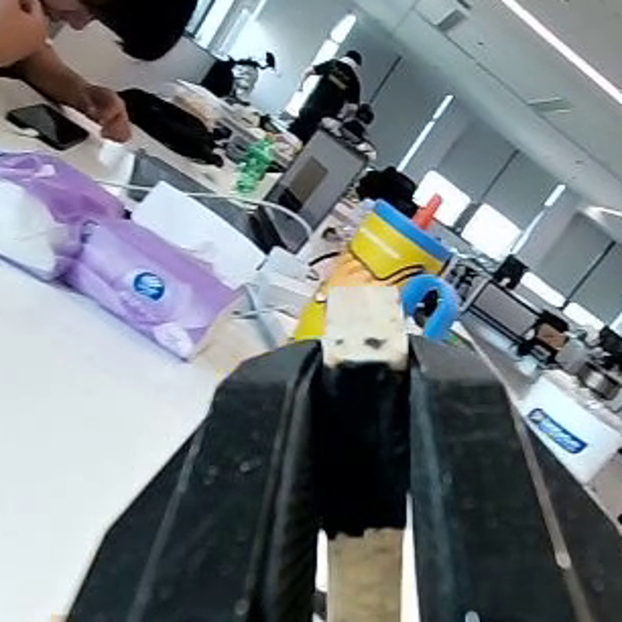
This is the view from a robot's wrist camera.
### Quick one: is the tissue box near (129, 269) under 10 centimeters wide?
yes

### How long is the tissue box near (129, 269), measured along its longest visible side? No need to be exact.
Best guess, 12 centimeters.

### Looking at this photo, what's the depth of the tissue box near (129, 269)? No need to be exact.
I'd estimate 49 centimeters.

